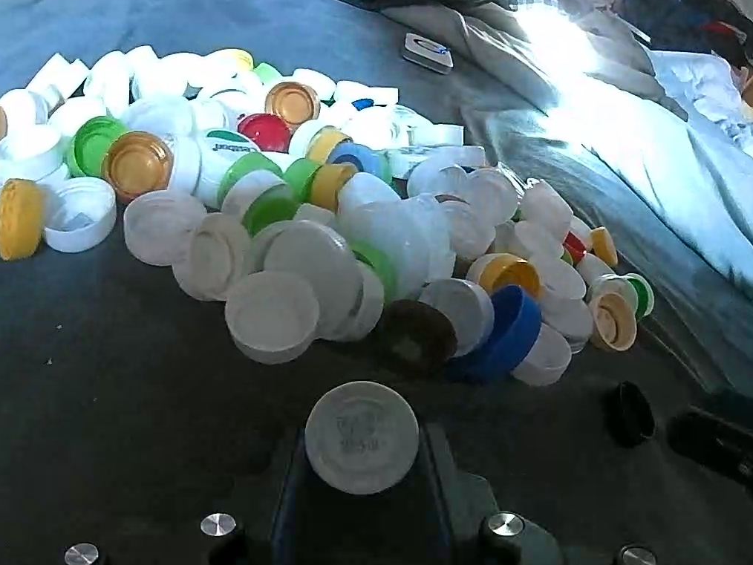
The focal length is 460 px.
Is the green cap located at (253, 162) at a larger or smaller distance from the camera than the white cap located at (361, 430)? Say farther or closer.

Farther.

For the white cap located at (361, 430) to end up at the yellow cap located at (22, 202), does it shift right or left?

Left.

To bring the white cap located at (361, 430) over to the green cap located at (253, 162), does the robot need to move it down or up in the image?

Up.

In the robot's view, is the white cap located at (361, 430) wider than 1.8 centimetres? Answer yes or no.

Yes.

Compared to the white cap located at (361, 430), is the yellow cap located at (22, 202) down or up on screen?

Up.

